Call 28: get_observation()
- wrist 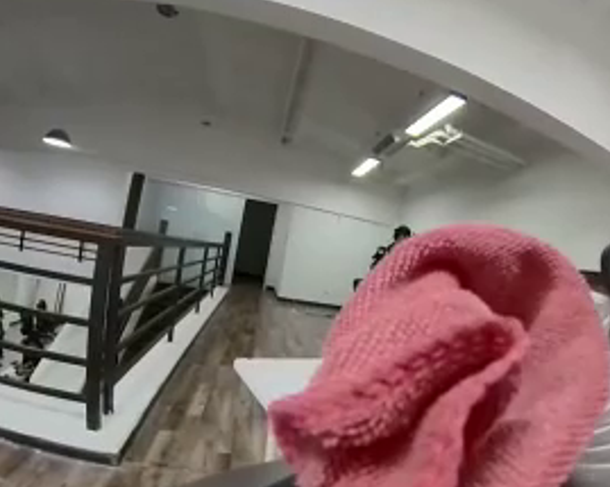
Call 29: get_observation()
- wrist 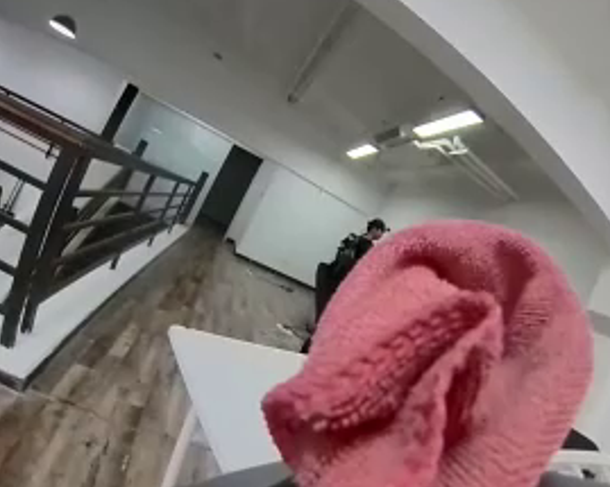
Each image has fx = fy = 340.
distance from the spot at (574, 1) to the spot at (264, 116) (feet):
16.9
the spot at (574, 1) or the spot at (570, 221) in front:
spot at (574, 1)
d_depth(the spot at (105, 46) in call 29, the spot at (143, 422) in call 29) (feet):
12.5
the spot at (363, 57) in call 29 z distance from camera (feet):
13.3
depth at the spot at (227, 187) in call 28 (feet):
19.3
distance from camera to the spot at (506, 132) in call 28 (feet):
12.9
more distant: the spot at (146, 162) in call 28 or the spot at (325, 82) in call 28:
spot at (146, 162) in call 28
